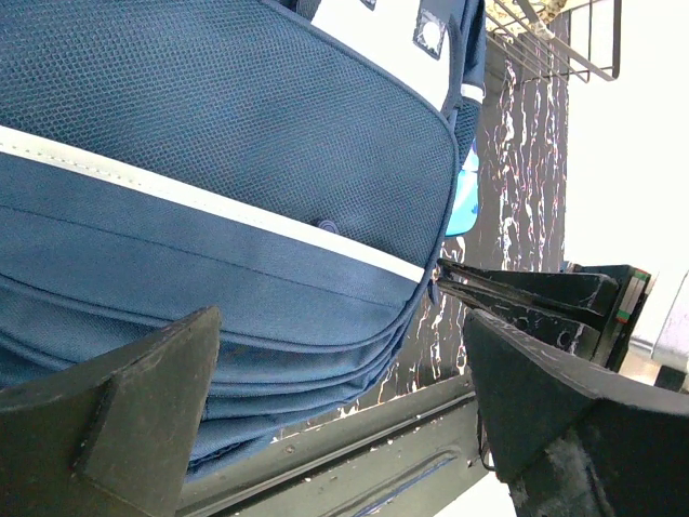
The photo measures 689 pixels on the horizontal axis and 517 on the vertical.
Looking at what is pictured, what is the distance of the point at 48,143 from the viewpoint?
0.158 meters

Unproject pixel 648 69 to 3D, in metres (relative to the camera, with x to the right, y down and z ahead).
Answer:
(0.562, -0.349, 0.774)

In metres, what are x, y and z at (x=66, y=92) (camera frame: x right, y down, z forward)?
(-0.105, -0.063, 0.158)

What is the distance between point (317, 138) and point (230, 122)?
4.8cm

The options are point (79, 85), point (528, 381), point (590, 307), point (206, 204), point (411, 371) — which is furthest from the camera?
point (411, 371)

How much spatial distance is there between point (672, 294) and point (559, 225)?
0.680m

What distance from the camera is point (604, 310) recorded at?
0.730ft

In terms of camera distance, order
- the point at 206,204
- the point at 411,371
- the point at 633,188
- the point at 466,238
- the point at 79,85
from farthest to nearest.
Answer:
the point at 633,188 → the point at 466,238 → the point at 411,371 → the point at 206,204 → the point at 79,85

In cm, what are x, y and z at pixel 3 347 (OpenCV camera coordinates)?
(-14.0, 3.7, 17.1)

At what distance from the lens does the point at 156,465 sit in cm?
9.9

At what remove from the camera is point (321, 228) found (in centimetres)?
22.6

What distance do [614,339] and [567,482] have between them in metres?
0.171

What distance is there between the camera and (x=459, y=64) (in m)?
0.295

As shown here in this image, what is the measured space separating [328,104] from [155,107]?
9.0 cm

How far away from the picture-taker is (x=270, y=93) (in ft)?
0.678

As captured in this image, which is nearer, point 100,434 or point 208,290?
point 100,434

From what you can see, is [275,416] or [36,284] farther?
[275,416]

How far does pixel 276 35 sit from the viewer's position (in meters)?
0.208

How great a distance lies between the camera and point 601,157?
0.822m

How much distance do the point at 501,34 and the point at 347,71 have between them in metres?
0.476

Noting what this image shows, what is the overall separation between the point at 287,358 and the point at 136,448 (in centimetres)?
14.7

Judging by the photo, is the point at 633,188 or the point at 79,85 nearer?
the point at 79,85

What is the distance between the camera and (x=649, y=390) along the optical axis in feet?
0.252
